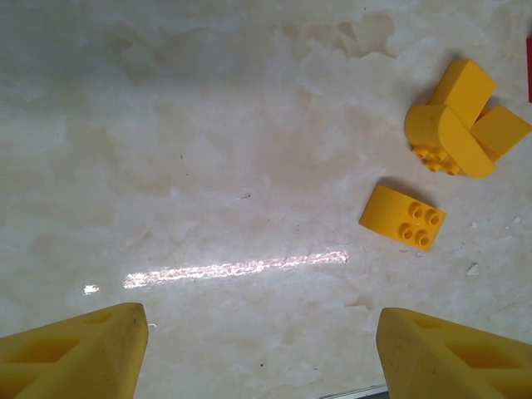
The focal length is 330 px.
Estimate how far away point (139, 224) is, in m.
0.196
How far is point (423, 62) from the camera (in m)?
0.221
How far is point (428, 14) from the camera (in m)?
0.213
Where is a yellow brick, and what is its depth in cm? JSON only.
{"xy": [394, 215], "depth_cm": 22.4}
